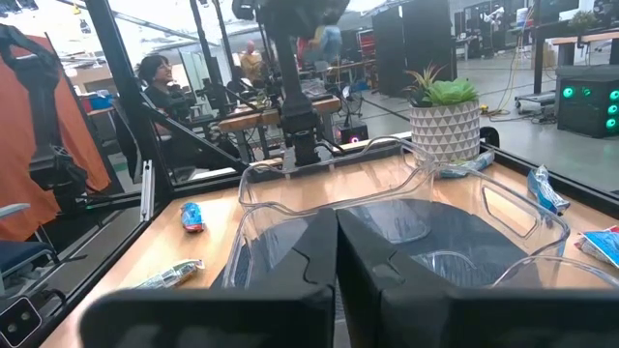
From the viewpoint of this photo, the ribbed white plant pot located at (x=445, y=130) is 595 mm away.
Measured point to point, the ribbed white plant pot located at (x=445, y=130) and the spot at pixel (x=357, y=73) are 3970 mm apart.
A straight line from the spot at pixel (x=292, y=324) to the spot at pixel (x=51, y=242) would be 2687 mm long.
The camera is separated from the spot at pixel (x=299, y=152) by 754 mm.
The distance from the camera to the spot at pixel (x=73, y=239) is 2265 mm.
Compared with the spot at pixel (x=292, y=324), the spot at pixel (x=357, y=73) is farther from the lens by 4293 mm.
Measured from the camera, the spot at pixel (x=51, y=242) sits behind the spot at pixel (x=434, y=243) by 1660 mm.
